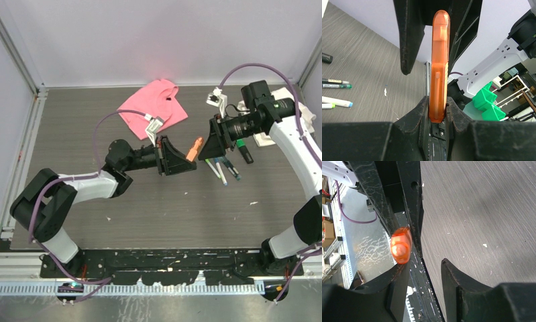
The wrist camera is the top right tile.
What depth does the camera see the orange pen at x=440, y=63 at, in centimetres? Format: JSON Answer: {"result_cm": 10.5}
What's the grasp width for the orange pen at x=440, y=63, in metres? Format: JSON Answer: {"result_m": 0.012}
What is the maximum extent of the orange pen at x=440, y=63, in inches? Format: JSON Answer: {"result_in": 3.3}
